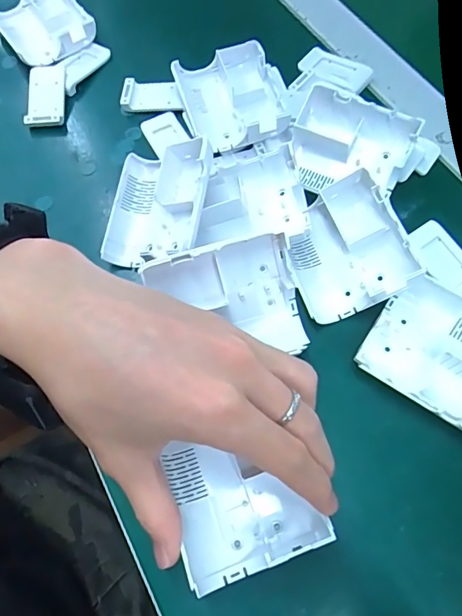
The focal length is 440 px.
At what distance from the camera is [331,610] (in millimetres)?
212

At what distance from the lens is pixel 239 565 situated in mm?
206

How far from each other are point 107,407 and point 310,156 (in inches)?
9.35

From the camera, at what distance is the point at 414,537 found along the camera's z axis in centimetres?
22.1

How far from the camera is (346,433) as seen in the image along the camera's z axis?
24.3 centimetres

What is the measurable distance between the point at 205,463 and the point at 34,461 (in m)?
0.248

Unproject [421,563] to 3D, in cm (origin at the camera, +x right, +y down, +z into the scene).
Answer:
(9.4, 12.7, 21.6)

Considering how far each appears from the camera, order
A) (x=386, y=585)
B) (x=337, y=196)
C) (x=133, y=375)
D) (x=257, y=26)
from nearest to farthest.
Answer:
(x=133, y=375), (x=386, y=585), (x=337, y=196), (x=257, y=26)

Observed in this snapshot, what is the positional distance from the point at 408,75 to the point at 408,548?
33.4 cm

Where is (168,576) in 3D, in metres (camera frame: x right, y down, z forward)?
(-0.032, 0.138, 0.224)

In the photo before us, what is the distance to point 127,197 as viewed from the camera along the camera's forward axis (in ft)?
0.976

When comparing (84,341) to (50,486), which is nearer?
(84,341)

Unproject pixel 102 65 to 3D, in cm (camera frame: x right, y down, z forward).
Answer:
(-10.9, -20.6, 36.9)

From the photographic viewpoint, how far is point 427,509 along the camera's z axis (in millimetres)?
226

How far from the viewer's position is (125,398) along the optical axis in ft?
0.524

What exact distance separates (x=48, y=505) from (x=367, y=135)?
1.276 ft

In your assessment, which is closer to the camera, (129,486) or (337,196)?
(129,486)

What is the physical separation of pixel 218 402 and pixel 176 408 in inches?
0.61

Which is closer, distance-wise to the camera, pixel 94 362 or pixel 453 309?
pixel 94 362

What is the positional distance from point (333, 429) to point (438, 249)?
13.4 cm

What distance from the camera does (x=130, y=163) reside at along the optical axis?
11.79 inches

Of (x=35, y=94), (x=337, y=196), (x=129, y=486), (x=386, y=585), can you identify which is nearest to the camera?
(x=129, y=486)

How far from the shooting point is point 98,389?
162mm
